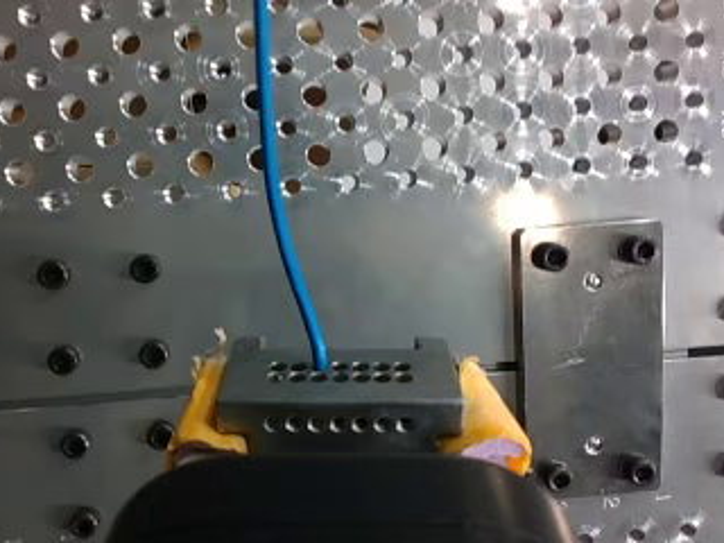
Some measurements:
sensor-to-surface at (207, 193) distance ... 23.0cm.
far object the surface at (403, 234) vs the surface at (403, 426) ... The surface at (403, 234).
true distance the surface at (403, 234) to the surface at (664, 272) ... 9.5cm.
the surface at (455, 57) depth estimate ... 23.3cm.
